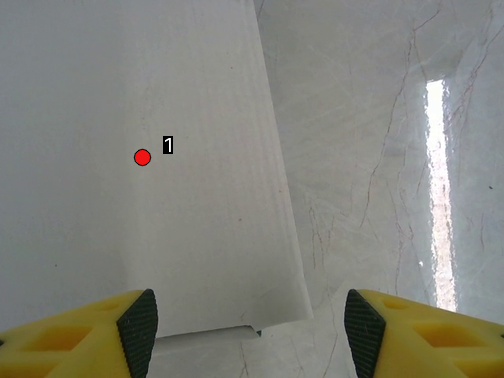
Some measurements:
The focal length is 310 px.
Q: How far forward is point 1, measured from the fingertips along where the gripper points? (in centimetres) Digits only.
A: 6.0
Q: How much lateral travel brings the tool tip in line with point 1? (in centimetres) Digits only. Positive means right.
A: -4.7
